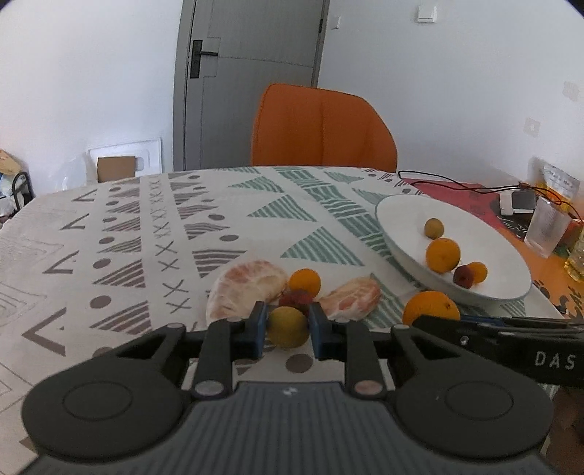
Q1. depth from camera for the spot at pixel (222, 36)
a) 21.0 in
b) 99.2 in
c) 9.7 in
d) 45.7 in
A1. d) 45.7 in

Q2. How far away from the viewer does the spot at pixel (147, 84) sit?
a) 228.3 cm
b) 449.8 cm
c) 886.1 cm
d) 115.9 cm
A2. d) 115.9 cm

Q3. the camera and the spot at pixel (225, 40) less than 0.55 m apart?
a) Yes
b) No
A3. b) No

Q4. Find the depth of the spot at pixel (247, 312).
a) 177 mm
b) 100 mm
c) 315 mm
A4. a) 177 mm

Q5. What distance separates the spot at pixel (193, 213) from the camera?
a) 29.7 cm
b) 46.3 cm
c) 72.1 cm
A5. a) 29.7 cm

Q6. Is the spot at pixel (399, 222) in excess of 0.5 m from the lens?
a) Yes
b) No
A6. b) No

